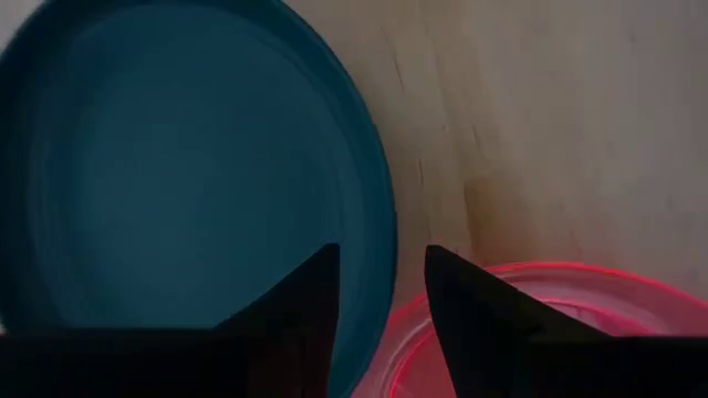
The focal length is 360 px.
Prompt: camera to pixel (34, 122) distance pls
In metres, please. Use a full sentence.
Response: The depth of pixel (34, 122) is 0.172 m.

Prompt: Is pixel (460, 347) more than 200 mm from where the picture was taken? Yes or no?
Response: No

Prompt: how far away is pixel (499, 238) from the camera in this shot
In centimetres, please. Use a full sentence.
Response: Pixel (499, 238) sits 13.1 cm from the camera.

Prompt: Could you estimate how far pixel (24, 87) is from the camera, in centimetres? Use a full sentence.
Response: Pixel (24, 87) appears at a camera distance of 16.9 cm.

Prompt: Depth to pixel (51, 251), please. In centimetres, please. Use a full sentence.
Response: The camera sees pixel (51, 251) at a depth of 17.8 cm.

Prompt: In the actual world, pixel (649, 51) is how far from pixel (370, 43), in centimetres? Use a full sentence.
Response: A straight line from pixel (649, 51) to pixel (370, 43) would be 9.4 cm long.

